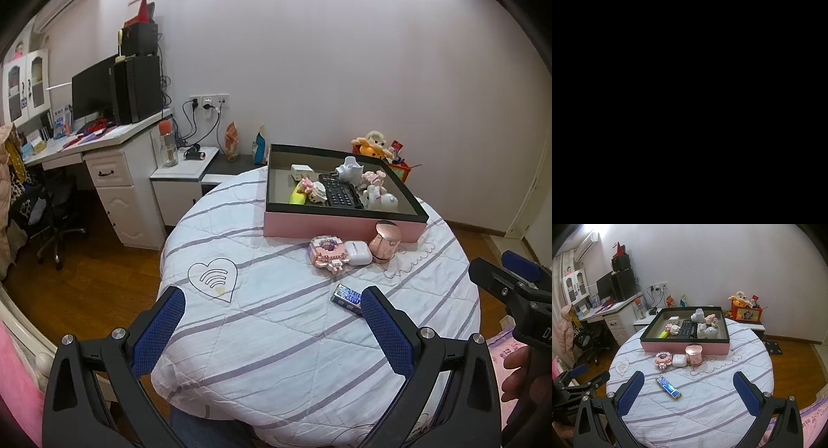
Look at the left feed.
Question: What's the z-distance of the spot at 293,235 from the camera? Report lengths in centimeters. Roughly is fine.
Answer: 32 centimeters

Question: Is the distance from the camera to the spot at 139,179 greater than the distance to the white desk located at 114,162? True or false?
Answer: true

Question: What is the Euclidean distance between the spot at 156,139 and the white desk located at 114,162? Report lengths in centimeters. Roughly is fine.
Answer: 29 centimeters

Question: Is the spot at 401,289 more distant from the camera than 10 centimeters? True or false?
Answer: true

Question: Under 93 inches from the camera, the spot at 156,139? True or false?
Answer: true

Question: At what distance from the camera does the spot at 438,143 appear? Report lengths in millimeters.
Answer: 1078 millimeters

